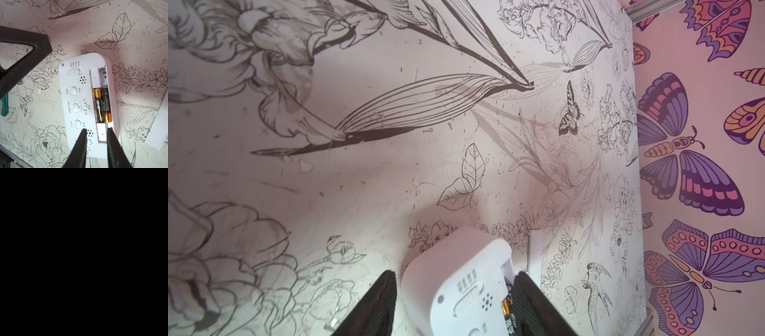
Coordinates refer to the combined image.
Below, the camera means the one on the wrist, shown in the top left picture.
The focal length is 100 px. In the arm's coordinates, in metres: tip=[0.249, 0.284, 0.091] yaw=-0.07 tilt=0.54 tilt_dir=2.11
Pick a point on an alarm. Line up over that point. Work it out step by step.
Alarm: at (89, 101)
Where the gripper would land: (106, 117)
Offset right in the image: about -0.024 m
Offset up in the image: about 0.019 m
Image right, in the arm's axes = (cos(yaw), sin(yaw)) = (cos(-0.07), sin(-0.07)) = (0.998, -0.070)
Image up, in the arm's axes = (-sin(yaw), cos(yaw)) = (0.070, 0.998)
Move = offset right * image right + offset up * image up = -0.024 * (0.998, -0.070) + 0.019 * (0.070, 0.998) = (-0.023, 0.021) m
Goal = tip + move = (0.249, 0.284) + (-0.023, 0.021) = (0.226, 0.305) m
Length of the move = sqrt((-0.023)^2 + 0.021^2) = 0.031 m
Lined up to begin with (within 0.02 m)? 0.031 >= 0.02, so no
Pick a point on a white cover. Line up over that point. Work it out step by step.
White cover: at (167, 116)
Where the gripper would land: (106, 117)
Offset right in the image: about 0.081 m
Offset up in the image: about -0.003 m
Image right, in the arm's axes = (cos(yaw), sin(yaw)) = (cos(-0.07), sin(-0.07)) = (0.998, -0.070)
Image up, in the arm's axes = (-sin(yaw), cos(yaw)) = (0.070, 0.998)
Move = offset right * image right + offset up * image up = 0.081 * (0.998, -0.070) + (-0.003) * (0.070, 0.998) = (0.081, -0.009) m
Goal = tip + move = (0.249, 0.284) + (0.081, -0.009) = (0.330, 0.275) m
Length of the move = sqrt(0.081^2 + (-0.009)^2) = 0.081 m
Lined up to begin with (within 0.02 m)? 0.081 >= 0.02, so no
